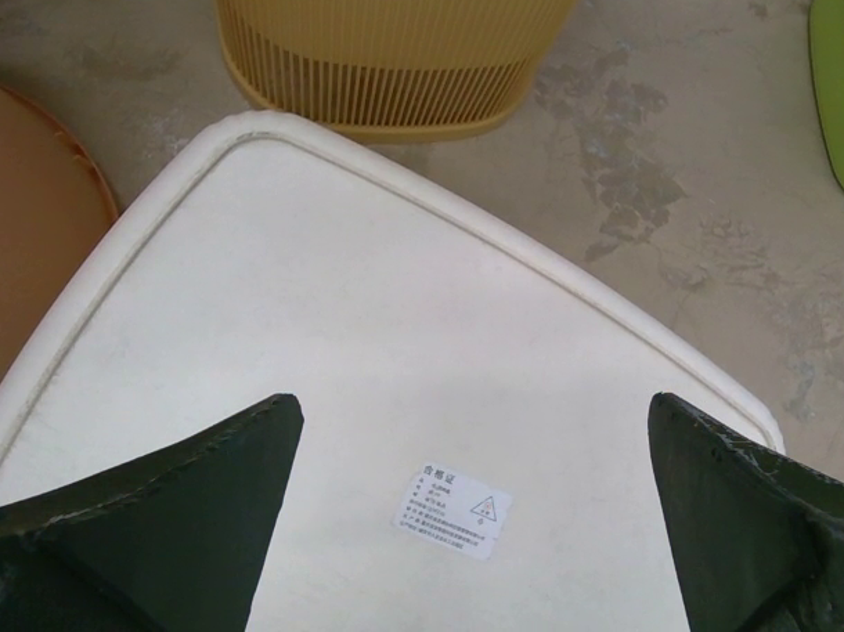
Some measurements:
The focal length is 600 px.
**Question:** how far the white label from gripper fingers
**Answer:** 13.4 centimeters.

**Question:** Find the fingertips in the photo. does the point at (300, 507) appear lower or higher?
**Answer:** Lower.

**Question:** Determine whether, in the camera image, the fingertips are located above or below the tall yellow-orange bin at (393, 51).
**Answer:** Below.

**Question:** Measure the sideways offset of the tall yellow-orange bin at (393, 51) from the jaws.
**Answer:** Left: 5.8 centimeters.

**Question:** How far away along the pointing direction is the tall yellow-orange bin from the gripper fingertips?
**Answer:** 25.9 centimeters.

